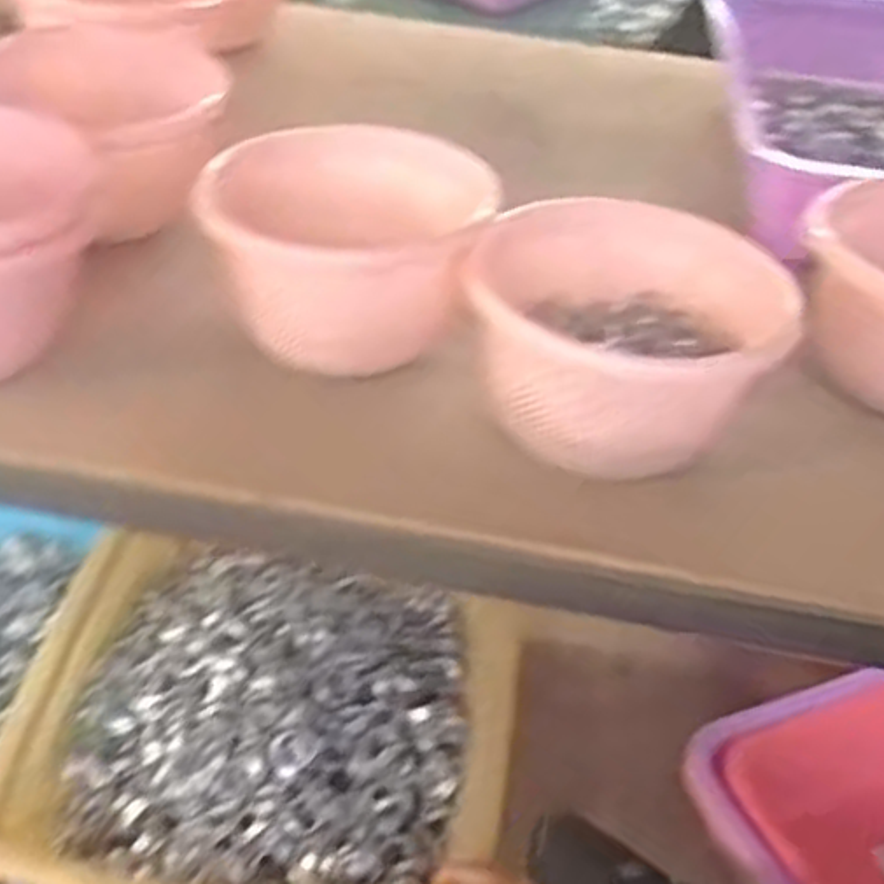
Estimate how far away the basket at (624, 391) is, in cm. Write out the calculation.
Edge pixels: (464, 298), (803, 298)
Real span ≈ 16.4 cm
Span in pixels = 803 - 464 = 339 px
Focal length ≈ 1160 px
Distance = focal length * real span / span in pixels = 1160 * 16.4 / 339 = 56.1 cm
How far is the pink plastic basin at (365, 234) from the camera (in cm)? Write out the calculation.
Edge pixels: (189, 201), (503, 201)
Real span ≈ 16.5 cm
Span in pixels = 503 - 189 = 314 px
Distance = focal length * real span / span in pixels = 1160 * 16.5 / 314 = 61.0 cm
